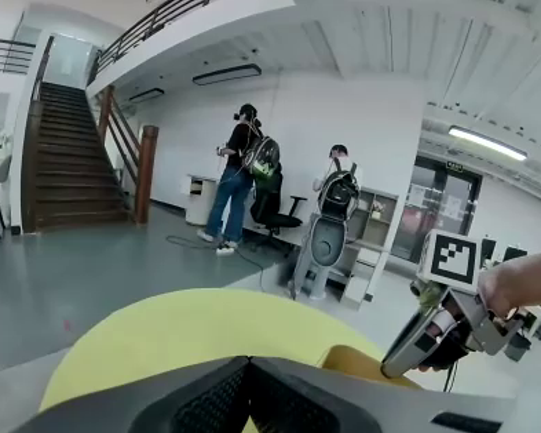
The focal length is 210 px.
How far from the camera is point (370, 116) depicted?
7.792ft

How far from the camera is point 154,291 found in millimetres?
1067

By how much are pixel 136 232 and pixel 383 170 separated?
2901mm

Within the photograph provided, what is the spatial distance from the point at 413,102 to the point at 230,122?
2532 mm

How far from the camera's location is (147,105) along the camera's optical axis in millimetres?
4183

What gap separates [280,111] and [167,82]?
2.348 meters

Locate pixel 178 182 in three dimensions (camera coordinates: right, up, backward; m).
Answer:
(-1.733, 0.683, -3.746)

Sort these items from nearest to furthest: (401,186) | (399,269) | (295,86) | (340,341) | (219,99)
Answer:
1. (340,341)
2. (401,186)
3. (295,86)
4. (219,99)
5. (399,269)

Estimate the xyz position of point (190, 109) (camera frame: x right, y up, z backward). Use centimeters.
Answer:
(-142.6, 202.9, -357.8)

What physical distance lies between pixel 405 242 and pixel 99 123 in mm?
6633

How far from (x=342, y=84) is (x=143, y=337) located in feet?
10.309

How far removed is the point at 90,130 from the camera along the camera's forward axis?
286.6 cm

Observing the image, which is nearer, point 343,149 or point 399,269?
point 343,149

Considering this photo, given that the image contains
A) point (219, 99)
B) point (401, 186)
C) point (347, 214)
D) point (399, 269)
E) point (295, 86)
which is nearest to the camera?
point (347, 214)

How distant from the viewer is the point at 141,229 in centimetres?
214.6

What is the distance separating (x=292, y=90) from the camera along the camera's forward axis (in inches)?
109.33

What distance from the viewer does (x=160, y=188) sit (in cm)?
400.8

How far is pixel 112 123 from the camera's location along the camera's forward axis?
10.329ft

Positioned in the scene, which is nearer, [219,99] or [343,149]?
[343,149]

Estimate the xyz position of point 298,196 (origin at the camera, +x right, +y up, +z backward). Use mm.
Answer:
(362, 267, -2759)

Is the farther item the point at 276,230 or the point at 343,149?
the point at 276,230

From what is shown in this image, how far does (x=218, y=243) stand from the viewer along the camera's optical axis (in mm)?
2301

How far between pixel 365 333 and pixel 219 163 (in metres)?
3.051
